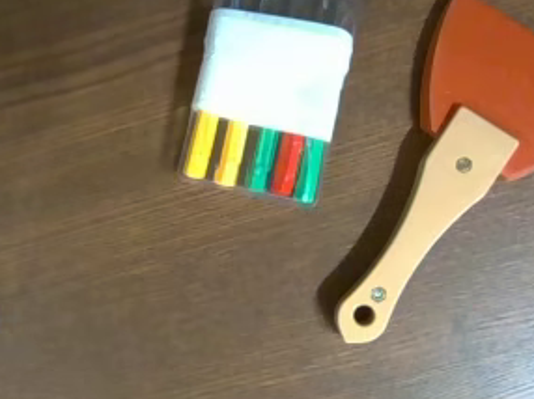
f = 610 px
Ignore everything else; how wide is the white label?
0.068 m

